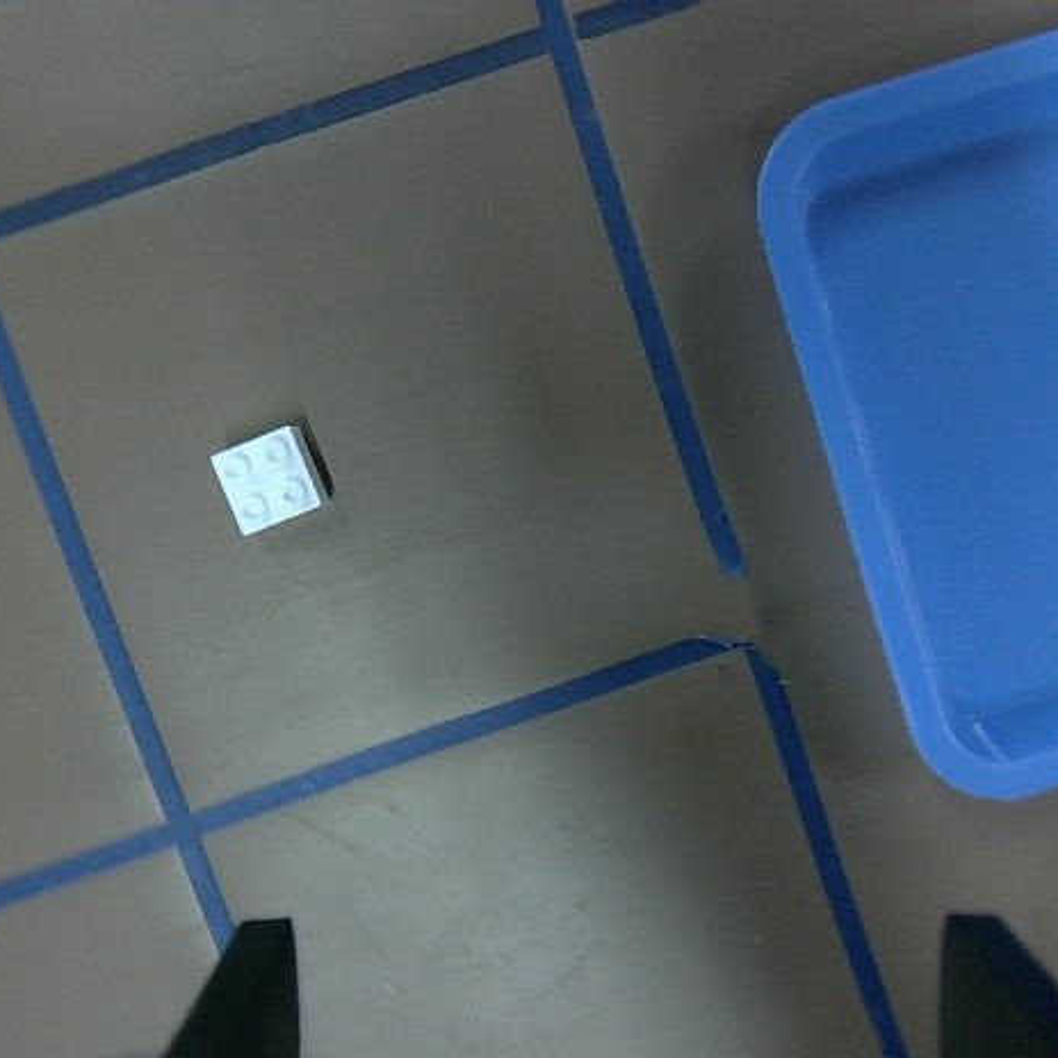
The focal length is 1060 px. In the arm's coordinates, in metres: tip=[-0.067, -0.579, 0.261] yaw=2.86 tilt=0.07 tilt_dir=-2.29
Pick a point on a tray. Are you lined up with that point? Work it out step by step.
Tray: at (993, 767)
Going straight down, the gripper lands at: (559, 662)
Offset right in the image: about 0.158 m
Offset up in the image: about -0.036 m
Image right, in the arm's axes = (cos(yaw), sin(yaw)) = (cos(2.86), sin(2.86)) = (-0.961, 0.278)
Image up, in the arm's axes = (-sin(yaw), cos(yaw)) = (-0.278, -0.961)
Move = offset right * image right + offset up * image up = 0.158 * (-0.961, 0.278) + (-0.036) * (-0.278, -0.961) = (-0.142, 0.079) m
New position = tip + move = (-0.067, -0.579) + (-0.142, 0.079) = (-0.209, -0.500) m
Length of the move = sqrt((-0.142)^2 + 0.079^2) = 0.162 m
Lined up (within 0.02 m)? 0.162 >= 0.02, so no
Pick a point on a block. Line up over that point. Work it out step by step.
Block: at (272, 484)
Going straight down, the gripper lands at: (559, 662)
Offset right in the image: about -0.108 m
Offset up in the image: about 0.073 m
Image right, in the arm's axes = (cos(yaw), sin(yaw)) = (cos(2.86), sin(2.86)) = (-0.961, 0.278)
Image up, in the arm's axes = (-sin(yaw), cos(yaw)) = (-0.278, -0.961)
Move = offset right * image right + offset up * image up = -0.108 * (-0.961, 0.278) + 0.073 * (-0.278, -0.961) = (0.083, -0.100) m
New position = tip + move = (-0.067, -0.579) + (0.083, -0.100) = (0.016, -0.679) m
Length of the move = sqrt(0.083^2 + (-0.100)^2) = 0.130 m
Lined up already (within 0.02 m)? 0.130 >= 0.02, so no
